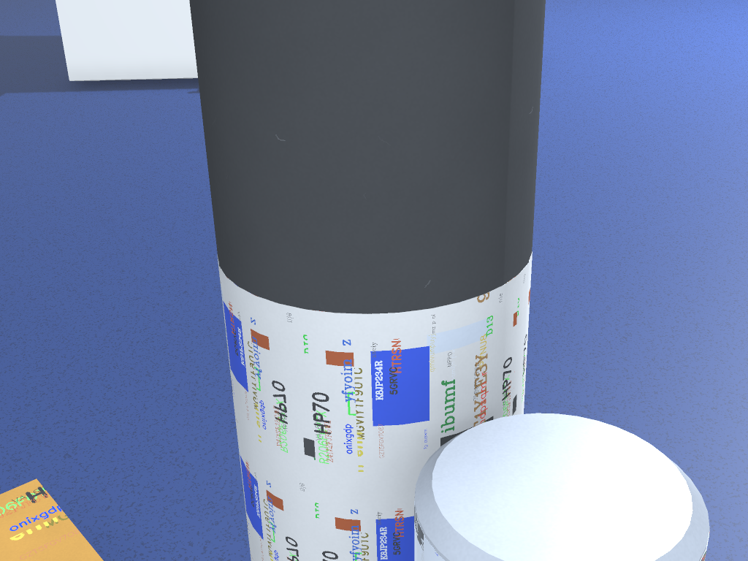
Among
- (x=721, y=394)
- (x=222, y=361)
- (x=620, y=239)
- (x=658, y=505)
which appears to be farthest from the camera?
(x=620, y=239)

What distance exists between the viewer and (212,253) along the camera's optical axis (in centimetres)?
64.4

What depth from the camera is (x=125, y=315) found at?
55.5cm

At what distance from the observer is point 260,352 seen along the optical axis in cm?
22.4

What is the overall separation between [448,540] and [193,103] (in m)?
0.974

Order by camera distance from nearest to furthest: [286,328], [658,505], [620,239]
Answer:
[658,505] < [286,328] < [620,239]

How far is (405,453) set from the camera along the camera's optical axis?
8.81 inches

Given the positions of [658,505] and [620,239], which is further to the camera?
[620,239]

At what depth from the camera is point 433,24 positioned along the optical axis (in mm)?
181

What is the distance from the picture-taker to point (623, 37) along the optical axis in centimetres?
143.7

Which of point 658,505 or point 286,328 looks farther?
point 286,328

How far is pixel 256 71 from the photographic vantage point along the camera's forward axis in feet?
0.622

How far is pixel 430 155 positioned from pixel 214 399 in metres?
0.300

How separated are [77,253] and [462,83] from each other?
1.716 feet

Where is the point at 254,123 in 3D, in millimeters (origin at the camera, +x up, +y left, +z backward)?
(35, 27, -196)

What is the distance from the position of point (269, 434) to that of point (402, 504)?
4.0 centimetres

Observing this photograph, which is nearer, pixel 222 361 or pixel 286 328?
pixel 286 328

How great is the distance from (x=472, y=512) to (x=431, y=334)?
4.4 cm

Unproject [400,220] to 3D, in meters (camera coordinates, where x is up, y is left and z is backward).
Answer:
(0.013, -0.006, -0.197)

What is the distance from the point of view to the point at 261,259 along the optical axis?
0.692 feet

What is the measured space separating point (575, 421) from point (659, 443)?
216 millimetres

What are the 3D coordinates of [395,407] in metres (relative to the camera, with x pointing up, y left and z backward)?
(-0.032, -0.005, -0.218)

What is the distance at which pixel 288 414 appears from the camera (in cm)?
22.6
